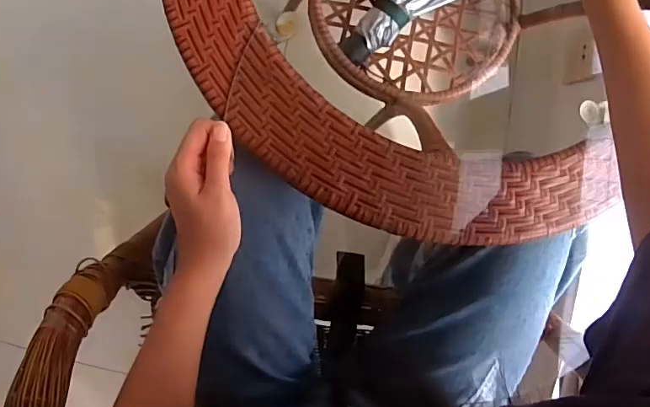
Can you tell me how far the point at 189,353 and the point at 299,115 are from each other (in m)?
0.196

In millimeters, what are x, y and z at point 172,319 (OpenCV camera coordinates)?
(-112, 85, 363)

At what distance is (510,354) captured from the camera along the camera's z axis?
45.5cm

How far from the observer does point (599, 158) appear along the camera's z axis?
0.408 meters

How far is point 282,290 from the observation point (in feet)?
1.482

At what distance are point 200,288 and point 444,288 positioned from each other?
247mm

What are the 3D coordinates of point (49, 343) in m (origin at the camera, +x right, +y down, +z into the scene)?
(-0.222, 0.113, 0.362)

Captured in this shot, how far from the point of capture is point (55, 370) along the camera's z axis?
352mm

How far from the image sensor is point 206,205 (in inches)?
14.43

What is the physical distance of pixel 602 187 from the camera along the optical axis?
1.348ft

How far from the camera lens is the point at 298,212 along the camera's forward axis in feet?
1.475

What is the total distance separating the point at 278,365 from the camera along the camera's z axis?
467 millimetres

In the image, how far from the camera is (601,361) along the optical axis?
269 mm

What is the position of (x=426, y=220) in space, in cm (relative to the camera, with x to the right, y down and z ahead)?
(8.1, 1.3, 40.9)
